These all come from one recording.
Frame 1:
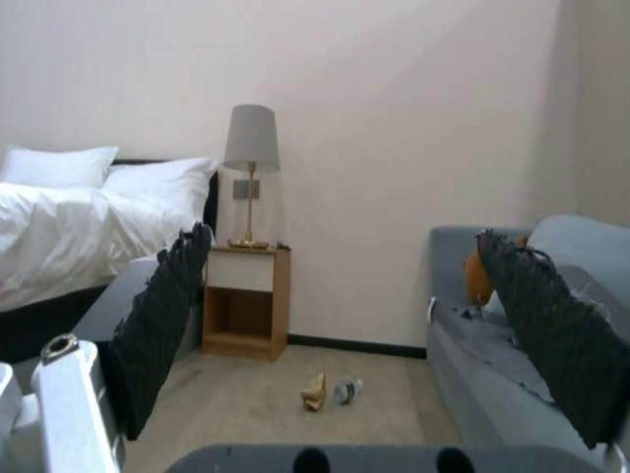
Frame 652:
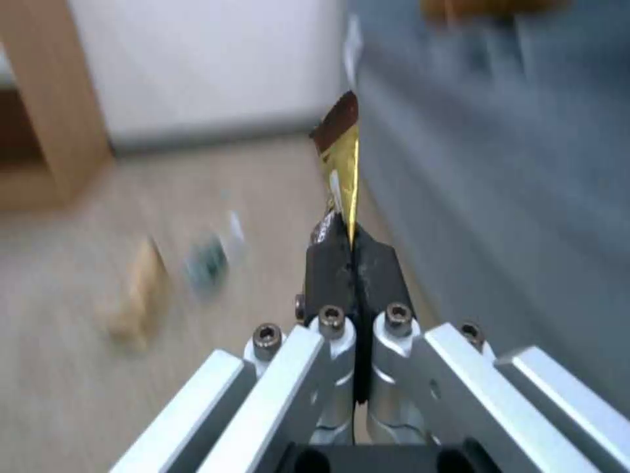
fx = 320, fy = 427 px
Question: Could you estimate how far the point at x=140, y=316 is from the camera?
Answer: 60 cm

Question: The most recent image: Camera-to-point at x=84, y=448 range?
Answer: 47 cm

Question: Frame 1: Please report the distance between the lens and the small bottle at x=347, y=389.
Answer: 129 cm

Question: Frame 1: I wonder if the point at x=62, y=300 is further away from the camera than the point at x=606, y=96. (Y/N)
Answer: N

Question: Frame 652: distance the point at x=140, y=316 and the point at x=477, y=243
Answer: 57 cm

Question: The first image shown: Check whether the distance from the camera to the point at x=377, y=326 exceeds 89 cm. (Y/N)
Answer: Y

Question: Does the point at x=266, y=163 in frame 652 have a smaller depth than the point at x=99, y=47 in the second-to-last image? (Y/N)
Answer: Y

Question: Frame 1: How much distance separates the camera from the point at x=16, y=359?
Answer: 88 cm

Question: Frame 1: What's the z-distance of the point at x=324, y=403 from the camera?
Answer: 128 cm

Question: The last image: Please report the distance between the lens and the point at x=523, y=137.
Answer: 34 cm

